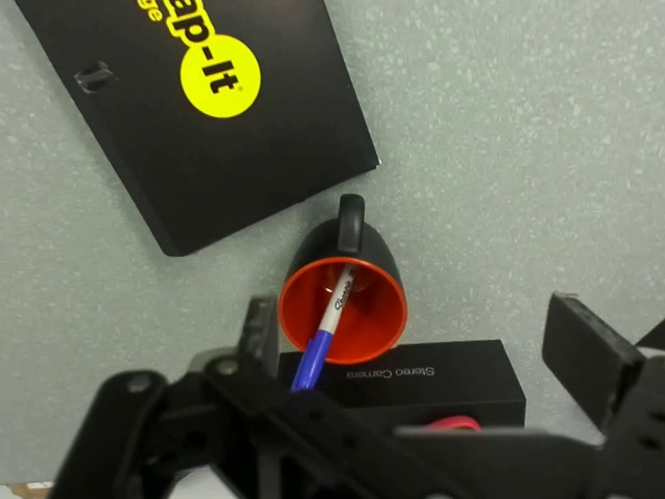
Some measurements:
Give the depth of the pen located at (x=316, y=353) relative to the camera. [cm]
35.3 centimetres

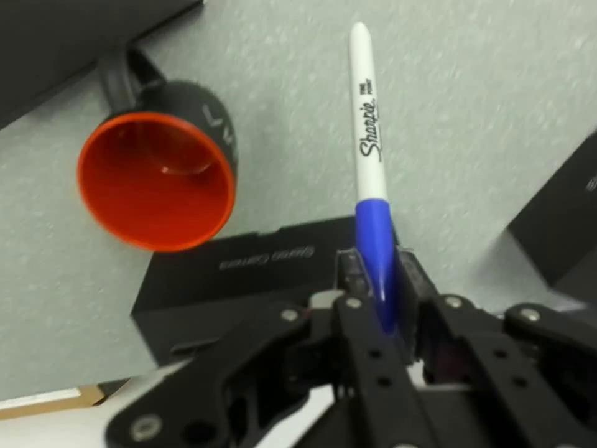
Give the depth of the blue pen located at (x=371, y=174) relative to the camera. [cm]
17.6 centimetres

